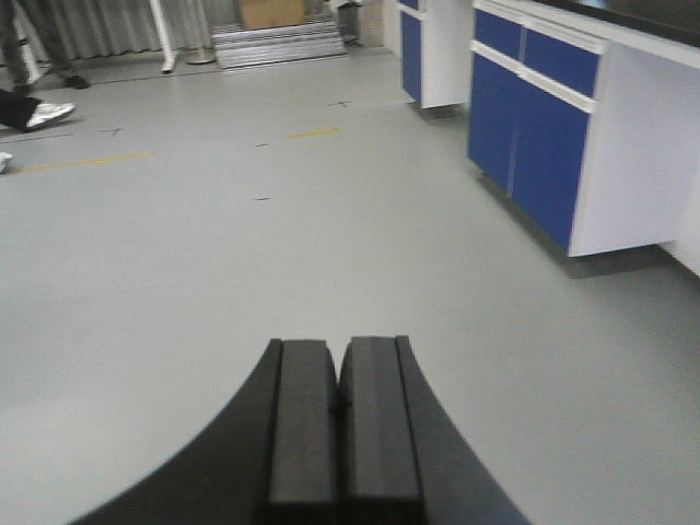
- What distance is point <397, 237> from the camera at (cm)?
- 186.1 cm.
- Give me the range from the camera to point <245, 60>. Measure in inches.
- 159.9 in.
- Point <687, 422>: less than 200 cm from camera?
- Yes.
